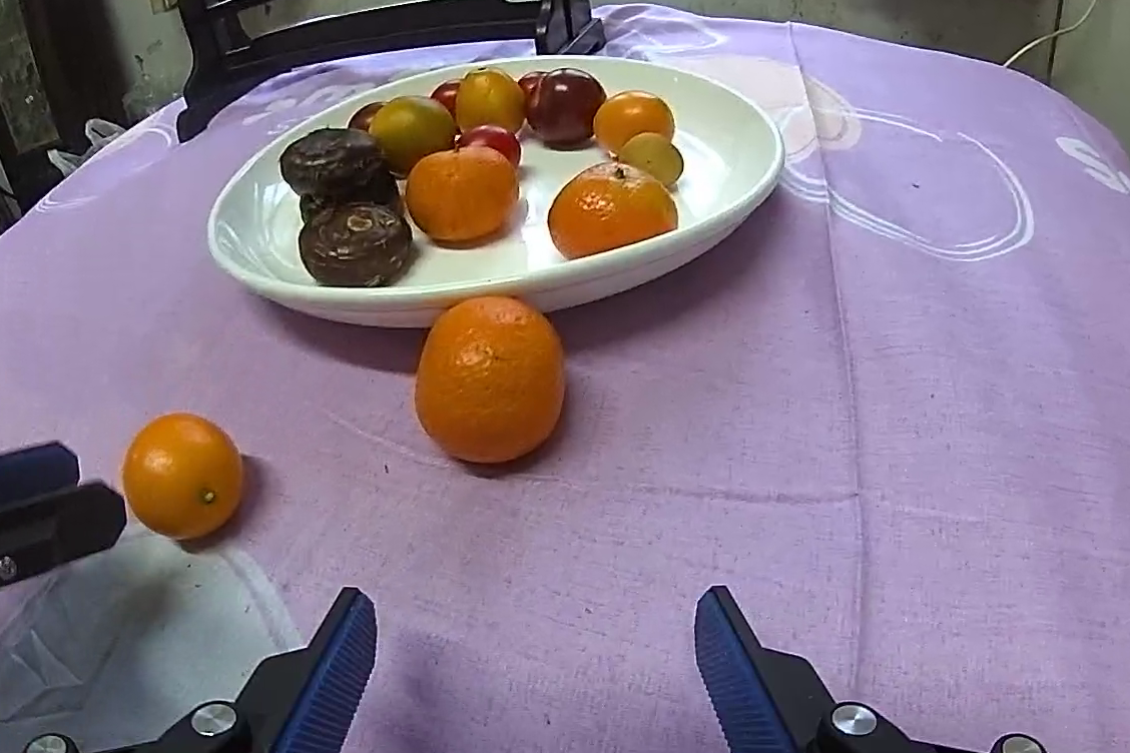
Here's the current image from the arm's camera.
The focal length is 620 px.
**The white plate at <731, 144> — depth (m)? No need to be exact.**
0.25 m

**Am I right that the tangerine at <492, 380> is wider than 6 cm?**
nope

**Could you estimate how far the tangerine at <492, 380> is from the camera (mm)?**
151 mm

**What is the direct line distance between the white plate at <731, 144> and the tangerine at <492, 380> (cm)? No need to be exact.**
18 cm

